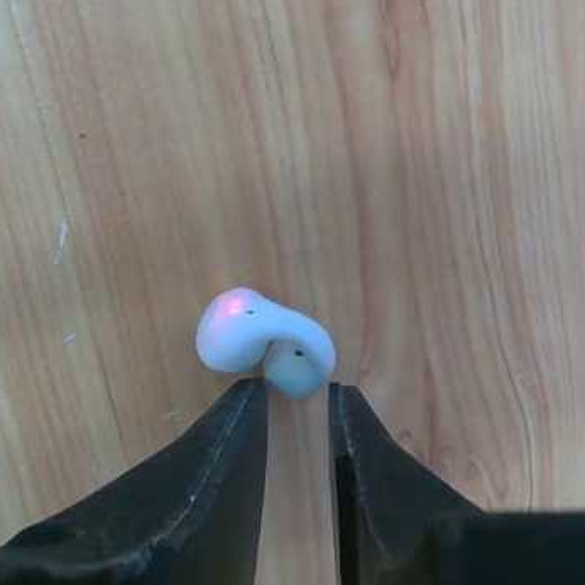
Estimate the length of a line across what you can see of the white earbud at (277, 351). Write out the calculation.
True size ~ 2.9 cm
Endpoints: (203, 314), (327, 376)
Size in the image = sqrt((327 - 203)**2 + (376 - 314)**2) = 139 px
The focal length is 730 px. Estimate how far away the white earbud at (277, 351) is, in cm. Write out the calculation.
Depth = focal length * true size / size in the image = 730 * 2.9 / 139 = 15.2 cm
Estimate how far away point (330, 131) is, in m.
0.14
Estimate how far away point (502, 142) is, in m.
0.15
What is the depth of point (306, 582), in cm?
17.3
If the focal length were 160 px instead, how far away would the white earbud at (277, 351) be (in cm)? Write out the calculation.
Depth = focal length * true size / size in the image = 160 * 2.9 / 139 = 3.3 cm
